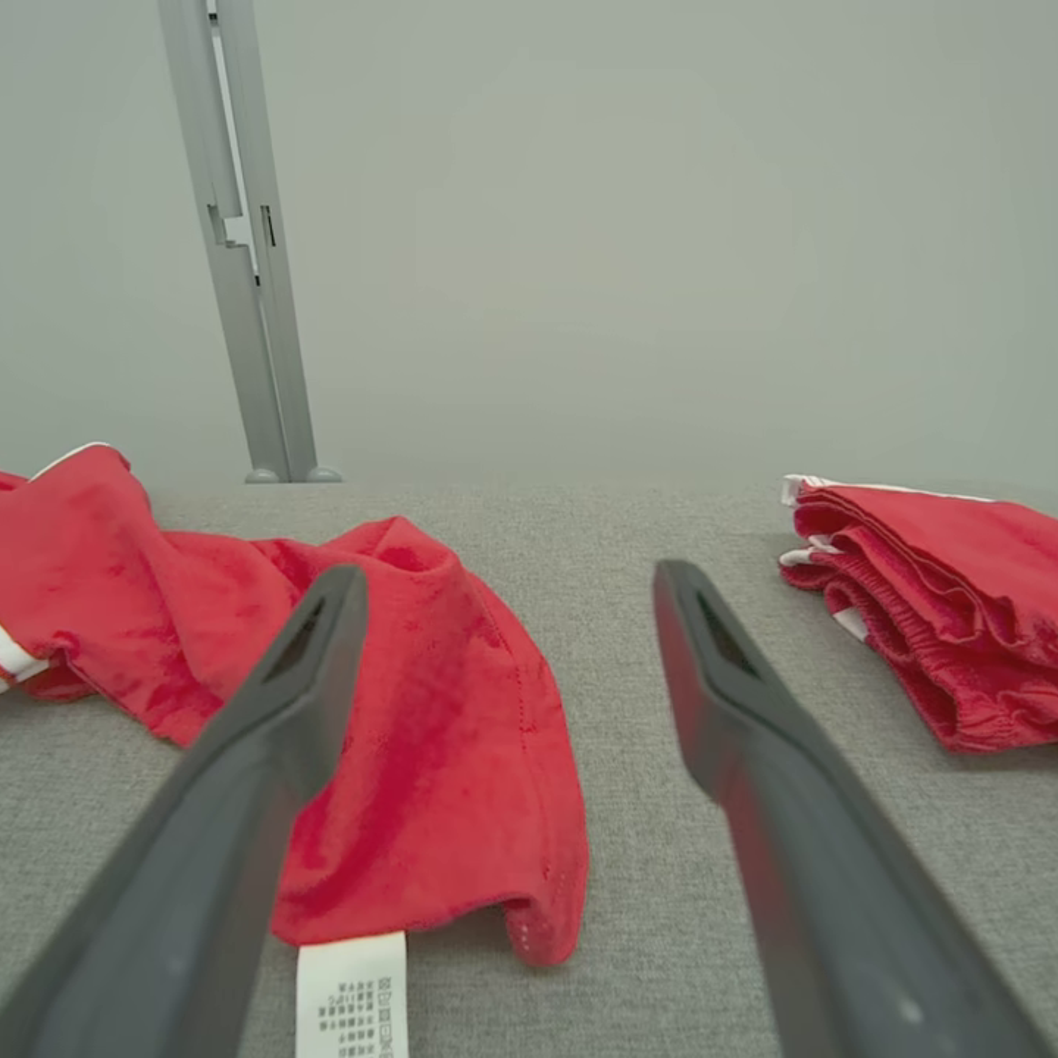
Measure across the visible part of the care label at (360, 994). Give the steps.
True size ~ 2.5 cm
Edge pixels: (297, 994), (403, 994)
Size in pixels = 403 - 297 = 106 px
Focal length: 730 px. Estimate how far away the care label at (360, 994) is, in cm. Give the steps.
Depth = focal length * true size / size in pixels = 730 * 2.5 / 106 = 17.2 cm
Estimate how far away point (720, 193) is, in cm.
64.2
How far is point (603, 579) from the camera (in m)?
0.348
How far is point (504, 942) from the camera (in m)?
0.198
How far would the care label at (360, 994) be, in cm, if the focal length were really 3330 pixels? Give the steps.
Depth = focal length * true size / size in pixels = 3330 * 2.5 / 106 = 78.5 cm
